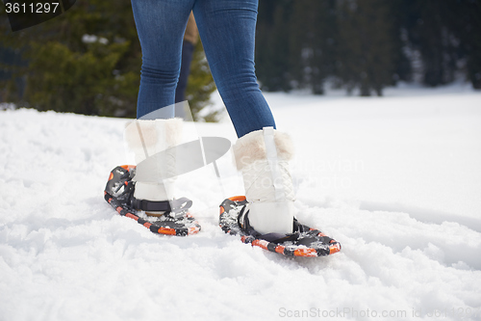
Is the white winter boot at [266, 179] less than 2000 mm from the camera? Reply YES or NO.
YES
Tell me the distance from the camera to the surface at [206, 258]. Answer in millimeters.
The surface at [206, 258] sits about 1072 mm away.
Please tell me the depth of the surface at [439, 249] as seen from the camera. Answer in millimeters.
Somewhere near 1141 mm.
Let me know the depth of the surface at [157, 116]. Answer in millimeters.
Depth: 1341 mm.
Could you tell me how far apart the surface at [264, 271] and the white winter boot at [266, 179] really are (millimeters)?
Looks like 242 mm.
Where along the depth axis is the surface at [264, 271], counting from the camera (millimeters)?
About 1015 mm.
Straight-line distance, the surface at [206, 258] to the surface at [439, 249] (millimeters)?
Looks like 635 mm.
